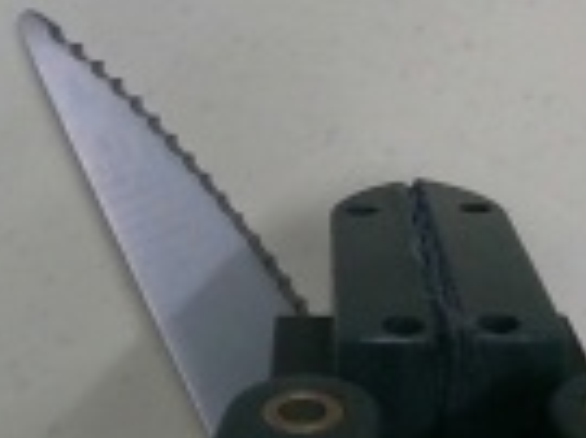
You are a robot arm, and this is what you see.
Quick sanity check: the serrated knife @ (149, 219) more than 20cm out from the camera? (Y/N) N
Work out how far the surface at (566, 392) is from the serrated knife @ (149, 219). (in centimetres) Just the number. 4.8
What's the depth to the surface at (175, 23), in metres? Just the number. 0.116
